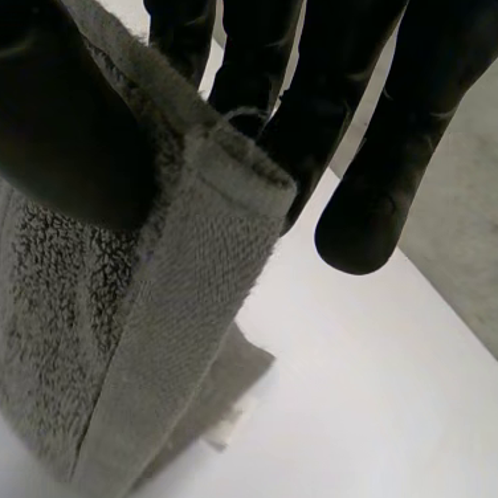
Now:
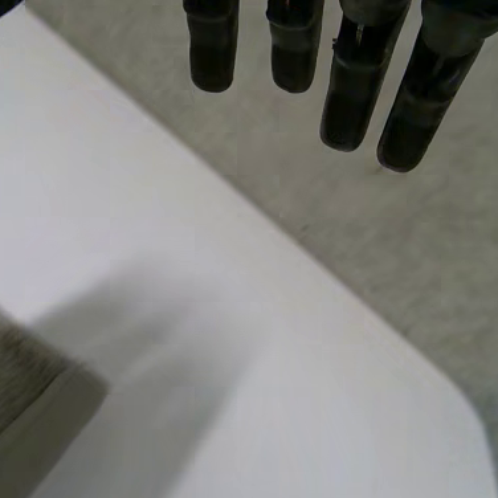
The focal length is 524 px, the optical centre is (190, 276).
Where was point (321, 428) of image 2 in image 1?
[411, 405]
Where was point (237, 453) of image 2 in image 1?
[354, 403]
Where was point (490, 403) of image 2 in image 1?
out of view
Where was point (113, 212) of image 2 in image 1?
[293, 240]
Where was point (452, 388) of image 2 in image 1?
out of view
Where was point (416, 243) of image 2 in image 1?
out of view
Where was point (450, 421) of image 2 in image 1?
out of view
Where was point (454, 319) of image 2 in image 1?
out of view
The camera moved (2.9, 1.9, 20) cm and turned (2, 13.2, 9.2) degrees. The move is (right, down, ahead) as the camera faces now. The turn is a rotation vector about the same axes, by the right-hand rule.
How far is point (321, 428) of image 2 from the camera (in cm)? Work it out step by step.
Same point in image 1: (411, 405)
Lens distortion: small
Without the rotation = (411, 405) rotated by (-2, -13.2, -9.2) degrees = (298, 389)
Parallax in y = 389 - 428 = -39 px
Pixels from centre = 389 - 276 = 113 px
Depth = (focal length × move down - pixels from centre × move ahead) / parallax = (524 × 1.9 - 113 × 20) / (-39) = (995.6 - 2260) / (-39) = -1264.4 / (-39) = 32.4 cm
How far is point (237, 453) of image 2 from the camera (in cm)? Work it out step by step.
Same point in image 1: (354, 403)
Lens distortion: small
Without the rotation = (354, 403) rotated by (-2, -13.2, -9.2) degrees = (248, 399)
Parallax in y = 399 - 453 = -54 px
Pixels from centre = 399 - 276 = 123 px
Depth = (focal length × move down - pixels from centre × move ahead) / parallax = (524 × 1.9 - 123 × 20) / (-54) = (995.6 - 2460) / (-54) = -1464.4 / (-54) = 27.1 cm
